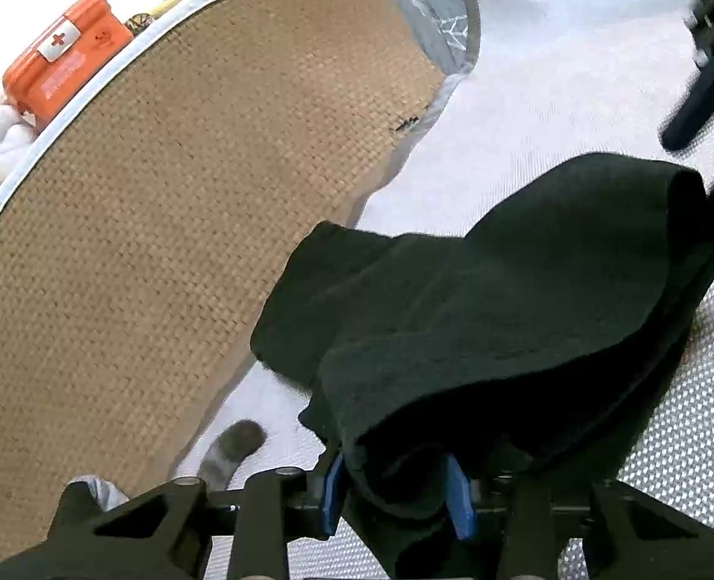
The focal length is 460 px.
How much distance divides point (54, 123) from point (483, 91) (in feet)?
2.00

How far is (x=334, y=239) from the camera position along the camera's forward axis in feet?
1.67

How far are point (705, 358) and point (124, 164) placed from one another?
0.66 metres

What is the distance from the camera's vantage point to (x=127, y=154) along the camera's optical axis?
1.834 ft

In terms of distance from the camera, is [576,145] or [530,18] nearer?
[576,145]

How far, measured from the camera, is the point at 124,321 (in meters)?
0.56

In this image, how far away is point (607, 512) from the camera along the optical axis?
0.07m

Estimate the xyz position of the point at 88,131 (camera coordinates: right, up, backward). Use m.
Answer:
(-0.380, 0.231, -0.540)

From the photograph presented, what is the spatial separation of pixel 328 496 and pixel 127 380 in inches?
22.03

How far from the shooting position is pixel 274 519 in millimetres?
79

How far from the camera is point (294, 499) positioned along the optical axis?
0.10 meters

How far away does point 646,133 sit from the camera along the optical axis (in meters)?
0.30

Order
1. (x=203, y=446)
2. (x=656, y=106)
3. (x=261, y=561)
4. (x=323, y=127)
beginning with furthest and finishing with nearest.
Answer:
(x=323, y=127) → (x=203, y=446) → (x=656, y=106) → (x=261, y=561)

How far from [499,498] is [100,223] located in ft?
2.02

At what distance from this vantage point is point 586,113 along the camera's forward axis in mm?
377

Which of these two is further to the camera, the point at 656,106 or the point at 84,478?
the point at 84,478

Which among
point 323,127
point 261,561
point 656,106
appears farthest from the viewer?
point 323,127

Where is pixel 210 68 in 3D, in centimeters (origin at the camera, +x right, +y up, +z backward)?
(-21.4, 32.2, -58.4)

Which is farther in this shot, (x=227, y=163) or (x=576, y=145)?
(x=227, y=163)

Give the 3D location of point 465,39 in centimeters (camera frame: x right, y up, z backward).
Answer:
(16.7, 41.6, -65.8)

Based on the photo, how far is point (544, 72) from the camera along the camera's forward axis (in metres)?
0.49

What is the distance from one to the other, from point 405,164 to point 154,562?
58.5 cm

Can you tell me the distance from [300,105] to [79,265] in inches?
14.99
